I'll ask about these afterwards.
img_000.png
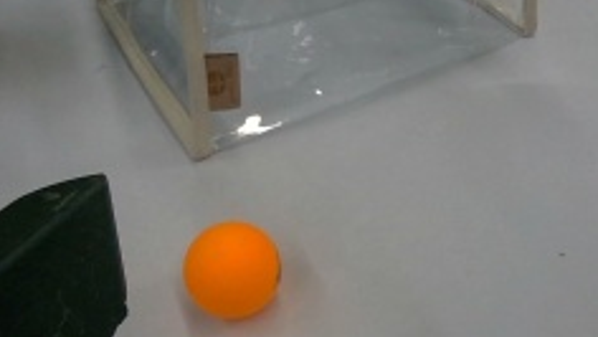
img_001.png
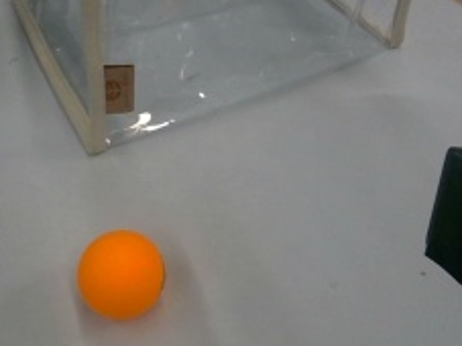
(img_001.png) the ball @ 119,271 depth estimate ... 188 millimeters
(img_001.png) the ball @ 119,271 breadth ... 39 millimeters
